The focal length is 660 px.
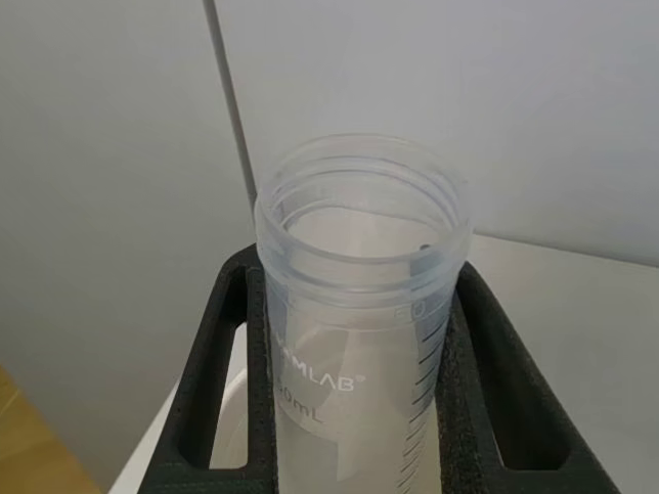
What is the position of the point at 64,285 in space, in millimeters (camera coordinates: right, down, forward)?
(-240, 35, 582)

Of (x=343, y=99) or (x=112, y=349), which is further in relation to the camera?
(x=112, y=349)

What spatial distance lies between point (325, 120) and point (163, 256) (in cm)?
20.7

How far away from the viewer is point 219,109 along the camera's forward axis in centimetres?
34.7

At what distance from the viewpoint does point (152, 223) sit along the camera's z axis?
0.45 metres

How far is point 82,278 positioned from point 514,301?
0.39 meters

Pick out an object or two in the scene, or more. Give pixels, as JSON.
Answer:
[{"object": "emptied test tube", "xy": [357, 332]}]

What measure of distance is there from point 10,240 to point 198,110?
300mm

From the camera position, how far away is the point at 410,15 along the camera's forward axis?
0.883 ft

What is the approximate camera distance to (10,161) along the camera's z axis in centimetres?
46.8

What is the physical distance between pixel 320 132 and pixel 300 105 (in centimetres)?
1.6

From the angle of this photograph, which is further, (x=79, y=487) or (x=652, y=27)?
(x=79, y=487)

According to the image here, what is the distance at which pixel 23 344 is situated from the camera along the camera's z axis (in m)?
0.75

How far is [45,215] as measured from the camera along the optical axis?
1.650ft

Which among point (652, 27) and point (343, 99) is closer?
point (652, 27)

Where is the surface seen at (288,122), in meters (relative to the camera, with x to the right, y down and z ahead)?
(-0.021, -0.062, 0.333)

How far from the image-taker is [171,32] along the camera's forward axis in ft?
1.05

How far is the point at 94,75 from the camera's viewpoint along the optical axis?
1.197 ft
